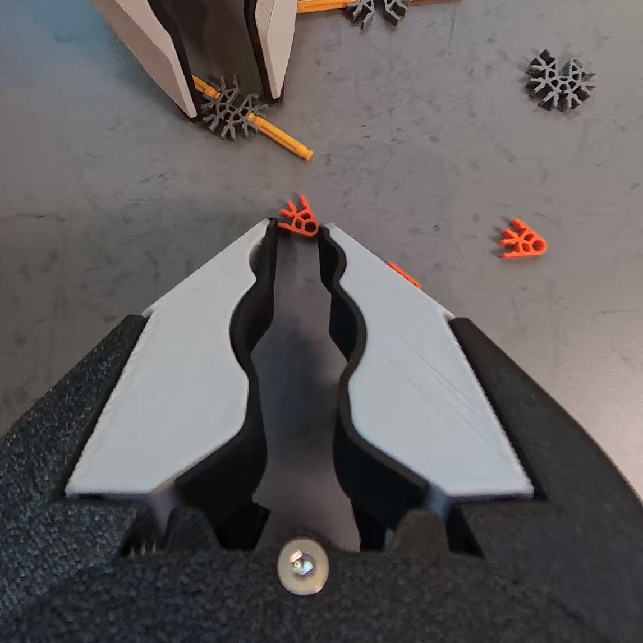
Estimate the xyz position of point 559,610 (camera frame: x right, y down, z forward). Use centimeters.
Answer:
(2.5, 3.0, 5.3)

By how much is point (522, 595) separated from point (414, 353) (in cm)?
4.2

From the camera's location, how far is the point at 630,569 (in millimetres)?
61

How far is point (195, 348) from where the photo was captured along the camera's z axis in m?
0.088

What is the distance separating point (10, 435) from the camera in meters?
0.072

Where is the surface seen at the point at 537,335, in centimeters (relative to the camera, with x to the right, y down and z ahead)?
(7.2, 0.3, 15.7)

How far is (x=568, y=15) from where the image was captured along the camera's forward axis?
0.510ft

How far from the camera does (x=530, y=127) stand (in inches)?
6.13

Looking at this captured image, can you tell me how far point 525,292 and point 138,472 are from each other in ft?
0.442

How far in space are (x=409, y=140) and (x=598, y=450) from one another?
0.116 metres

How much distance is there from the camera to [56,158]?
0.489ft

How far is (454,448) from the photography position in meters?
0.073

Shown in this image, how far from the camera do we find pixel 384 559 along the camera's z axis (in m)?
0.056

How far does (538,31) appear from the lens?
15.5cm

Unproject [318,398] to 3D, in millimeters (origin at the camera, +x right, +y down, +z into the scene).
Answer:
(-1, 24, 154)
